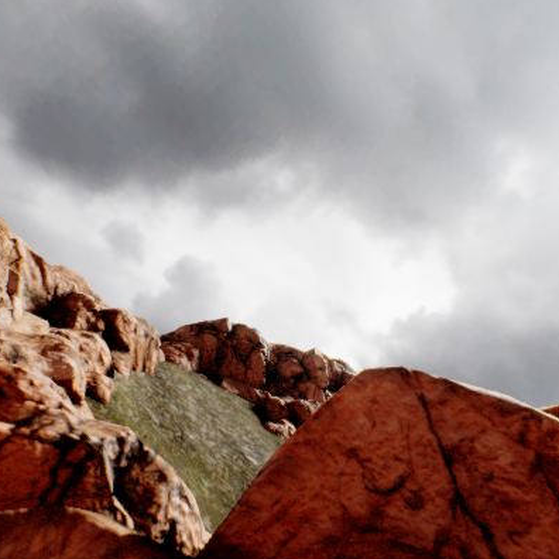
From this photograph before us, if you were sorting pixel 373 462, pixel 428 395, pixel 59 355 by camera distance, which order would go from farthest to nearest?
pixel 59 355, pixel 428 395, pixel 373 462

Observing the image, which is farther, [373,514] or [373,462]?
[373,462]

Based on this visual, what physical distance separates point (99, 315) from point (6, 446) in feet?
106

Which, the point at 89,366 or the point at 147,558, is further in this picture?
the point at 89,366

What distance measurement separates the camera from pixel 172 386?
51353 millimetres

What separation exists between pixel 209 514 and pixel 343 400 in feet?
59.0

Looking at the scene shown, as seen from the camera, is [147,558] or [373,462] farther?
[373,462]

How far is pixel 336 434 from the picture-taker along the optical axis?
19.1m

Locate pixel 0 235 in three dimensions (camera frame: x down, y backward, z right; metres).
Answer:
(-3.45, -37.63, -23.18)

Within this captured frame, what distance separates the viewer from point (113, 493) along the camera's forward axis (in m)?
16.3

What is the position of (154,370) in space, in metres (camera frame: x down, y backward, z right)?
(11.46, -54.41, -15.29)

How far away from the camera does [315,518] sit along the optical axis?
1659 cm

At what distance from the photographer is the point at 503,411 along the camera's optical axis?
1964cm

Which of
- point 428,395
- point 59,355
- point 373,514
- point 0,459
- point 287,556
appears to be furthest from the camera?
point 59,355

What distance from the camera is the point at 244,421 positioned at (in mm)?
56357

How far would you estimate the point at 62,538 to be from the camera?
11898mm

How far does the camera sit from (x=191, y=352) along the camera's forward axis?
6422 centimetres

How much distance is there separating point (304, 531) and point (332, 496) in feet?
5.74

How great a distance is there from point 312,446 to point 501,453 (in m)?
7.73

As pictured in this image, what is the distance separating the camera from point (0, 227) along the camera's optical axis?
38867 millimetres

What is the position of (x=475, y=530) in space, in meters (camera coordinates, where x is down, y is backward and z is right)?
(9.49, -16.41, 7.33)

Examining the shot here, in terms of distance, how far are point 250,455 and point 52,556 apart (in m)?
37.0

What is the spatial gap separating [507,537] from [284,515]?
814 centimetres
